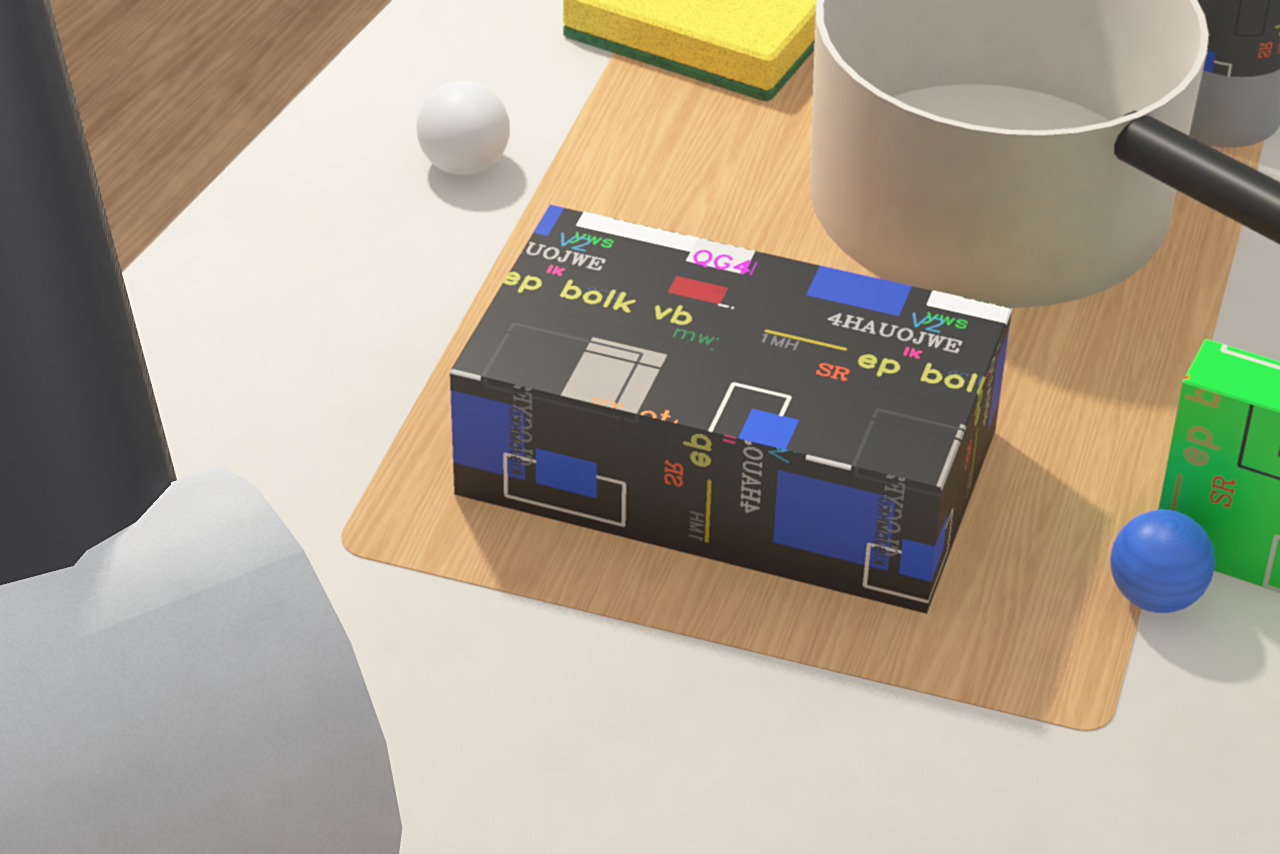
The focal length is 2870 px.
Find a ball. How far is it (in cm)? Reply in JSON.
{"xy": [1162, 561], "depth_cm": 108.7}
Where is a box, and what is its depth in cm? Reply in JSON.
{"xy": [730, 405], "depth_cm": 109.8}
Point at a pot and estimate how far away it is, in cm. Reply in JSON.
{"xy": [1015, 184], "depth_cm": 120.3}
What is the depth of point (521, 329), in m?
1.13
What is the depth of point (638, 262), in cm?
116.2
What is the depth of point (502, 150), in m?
1.30
